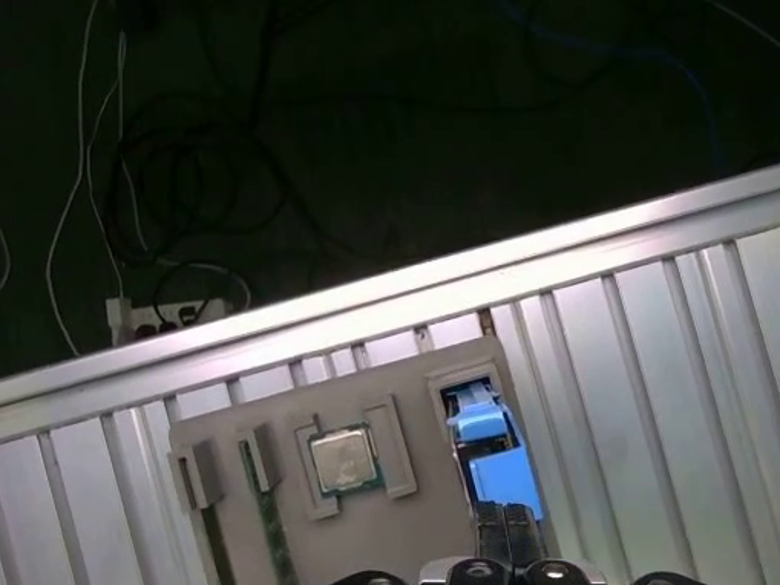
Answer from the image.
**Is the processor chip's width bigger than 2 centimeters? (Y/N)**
Y

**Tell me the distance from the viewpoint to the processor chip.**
about 34.9 centimeters

